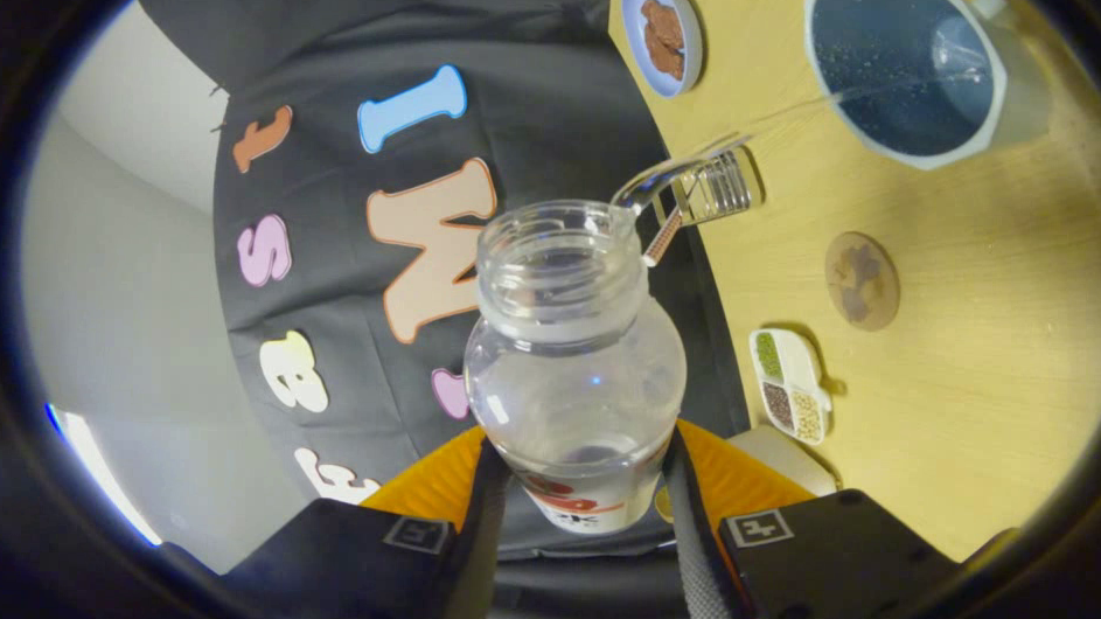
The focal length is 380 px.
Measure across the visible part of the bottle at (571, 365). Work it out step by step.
Real span ≈ 6.1 cm
Edges: (464, 353), (685, 378)
Span in pixels = √((685 − 464)² + (378 − 353)²) = 222 px
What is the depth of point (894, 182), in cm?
18.2
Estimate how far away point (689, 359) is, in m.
0.701
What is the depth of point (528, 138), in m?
0.745
